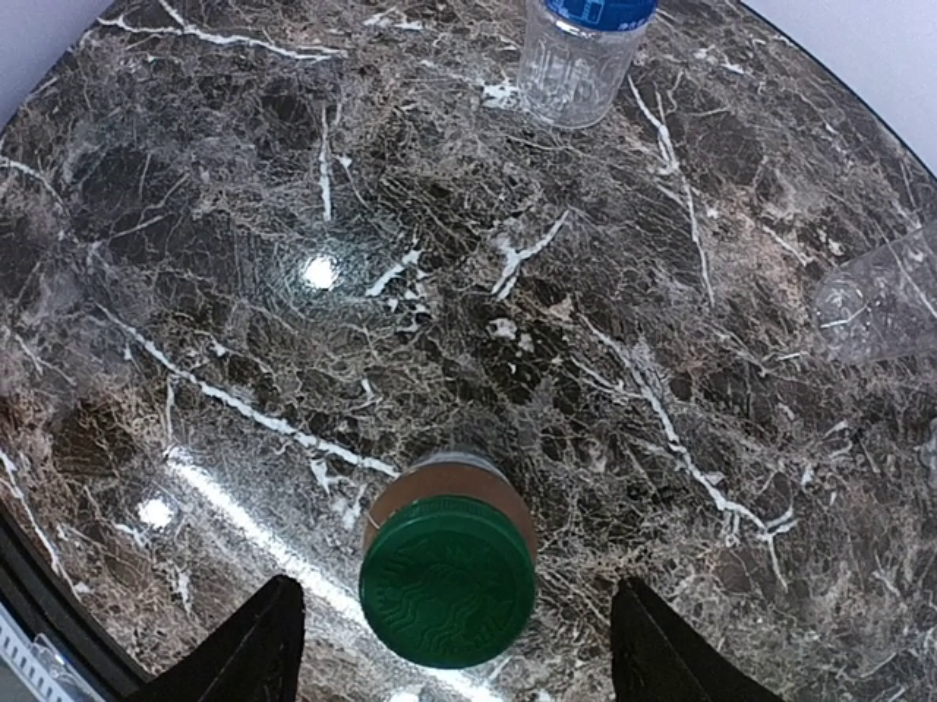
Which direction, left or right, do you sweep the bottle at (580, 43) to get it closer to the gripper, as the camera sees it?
Left.

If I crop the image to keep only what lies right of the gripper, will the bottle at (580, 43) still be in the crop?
Yes.

